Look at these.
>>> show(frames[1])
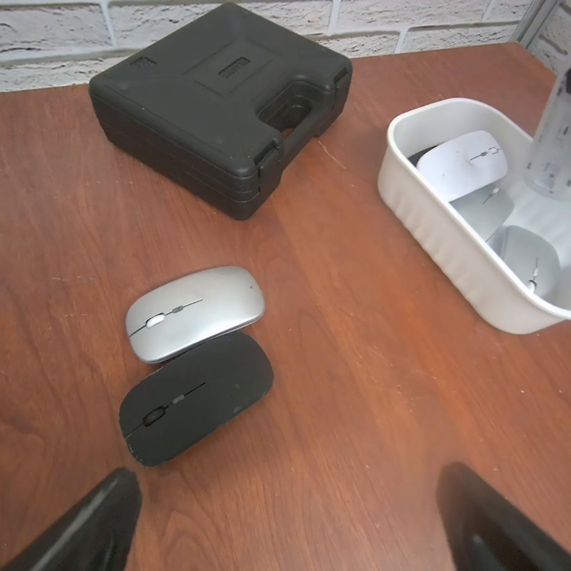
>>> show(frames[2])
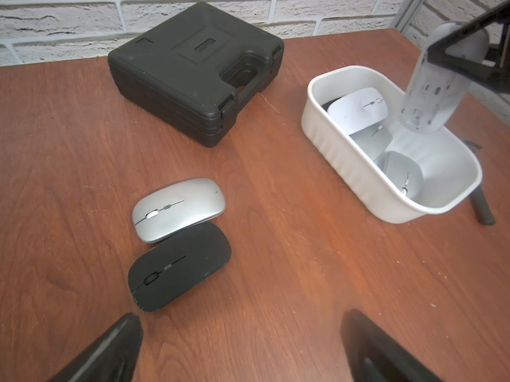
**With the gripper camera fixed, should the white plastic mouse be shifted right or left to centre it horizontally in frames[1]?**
left

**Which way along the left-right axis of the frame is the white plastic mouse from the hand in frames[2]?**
right

